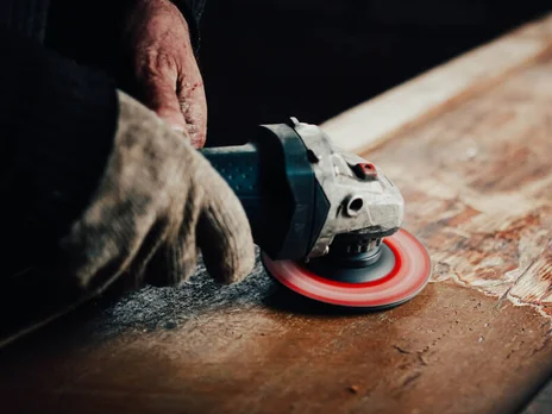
**Question:** Can you tell me which is farther away, the red sanding disc at 364,292 or the dusty work glove at 146,219?
**Answer:** the red sanding disc

**Question:** How far away from the viewer does the power sander at 324,218 sit?
**Answer:** 70.3 centimeters

**Question:** Please report how much more distance separates the camera from the surface at 430,205 than from the surface at 4,95.
**Answer:** 32.1 centimeters

**Question:** Relative to the camera, is the surface at 469,346 farther off than the surface at 73,218?
**Answer:** yep

**Question:** What distance separates the surface at 430,205 from the dusty work glove at 146,219?
**Answer:** 35.9 centimeters

**Question:** From the power sander at 324,218, how far is the red sanding disc at 364,292?
**Answer:** 8.6 centimeters

